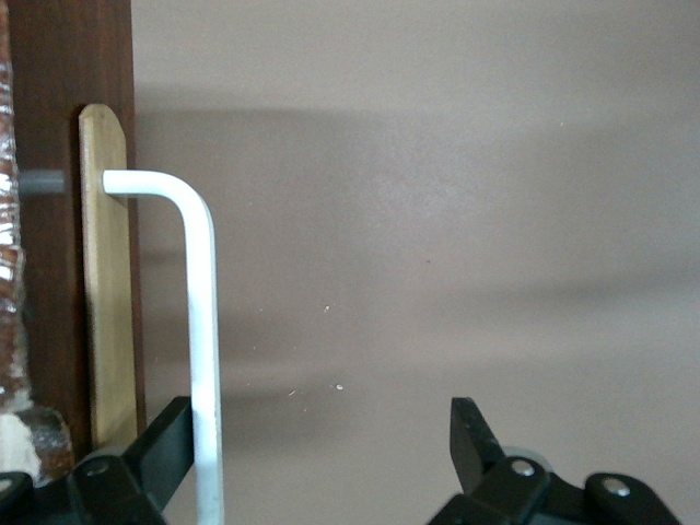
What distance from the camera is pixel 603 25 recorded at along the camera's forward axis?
30.4 cm

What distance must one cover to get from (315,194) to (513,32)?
0.18 metres

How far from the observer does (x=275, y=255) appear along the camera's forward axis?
11.17 inches

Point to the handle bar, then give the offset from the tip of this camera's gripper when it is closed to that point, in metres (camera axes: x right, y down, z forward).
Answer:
(203, 328), offset (-0.036, -0.043, -0.033)

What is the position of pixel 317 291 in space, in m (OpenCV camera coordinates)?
(-0.024, 0.016, 0.287)

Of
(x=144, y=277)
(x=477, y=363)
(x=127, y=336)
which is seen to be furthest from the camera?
(x=477, y=363)

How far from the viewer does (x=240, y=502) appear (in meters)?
0.28

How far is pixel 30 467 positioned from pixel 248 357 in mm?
174

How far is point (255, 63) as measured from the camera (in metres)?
0.28

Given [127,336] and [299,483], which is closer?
[127,336]

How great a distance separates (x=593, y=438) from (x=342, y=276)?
0.22 metres

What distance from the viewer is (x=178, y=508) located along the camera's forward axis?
0.28 meters

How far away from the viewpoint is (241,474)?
0.28 meters

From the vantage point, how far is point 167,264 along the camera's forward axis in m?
0.28

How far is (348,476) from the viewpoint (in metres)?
0.29

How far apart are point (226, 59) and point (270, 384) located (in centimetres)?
21.8

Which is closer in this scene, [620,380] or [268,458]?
[268,458]

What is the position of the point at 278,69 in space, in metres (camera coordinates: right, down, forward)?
(-0.050, -0.132, 0.282)
